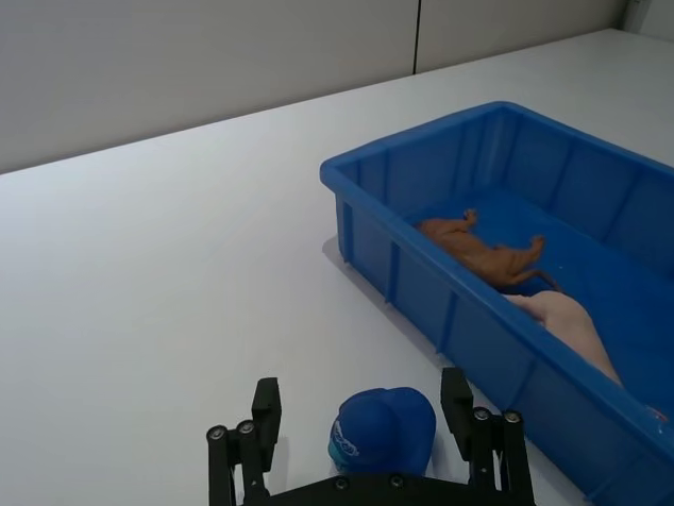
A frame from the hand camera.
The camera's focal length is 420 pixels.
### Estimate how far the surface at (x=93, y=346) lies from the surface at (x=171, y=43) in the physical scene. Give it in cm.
30.7 centimeters

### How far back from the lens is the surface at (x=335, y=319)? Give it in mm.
257 millimeters

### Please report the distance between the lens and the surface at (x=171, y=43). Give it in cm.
40.3 centimeters

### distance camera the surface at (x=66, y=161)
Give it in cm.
38.6 centimeters

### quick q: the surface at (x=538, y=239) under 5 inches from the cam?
no

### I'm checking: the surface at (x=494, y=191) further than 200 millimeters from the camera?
yes

